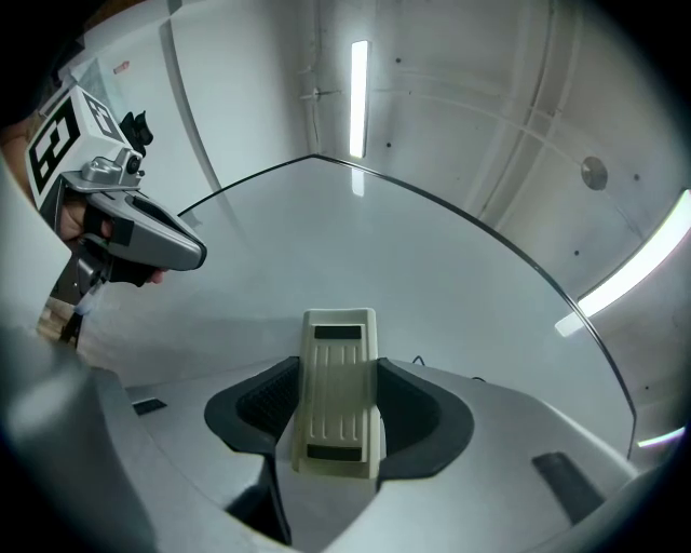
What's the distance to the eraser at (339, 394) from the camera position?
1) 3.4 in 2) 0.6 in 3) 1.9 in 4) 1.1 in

1)

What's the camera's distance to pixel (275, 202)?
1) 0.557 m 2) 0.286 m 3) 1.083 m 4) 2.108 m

2)

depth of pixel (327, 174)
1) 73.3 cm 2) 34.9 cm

2)

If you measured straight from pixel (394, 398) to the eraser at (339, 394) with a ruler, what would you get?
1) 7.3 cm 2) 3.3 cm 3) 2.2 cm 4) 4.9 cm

2)

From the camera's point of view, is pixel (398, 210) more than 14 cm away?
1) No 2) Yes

2)

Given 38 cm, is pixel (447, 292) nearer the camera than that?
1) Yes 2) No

1)

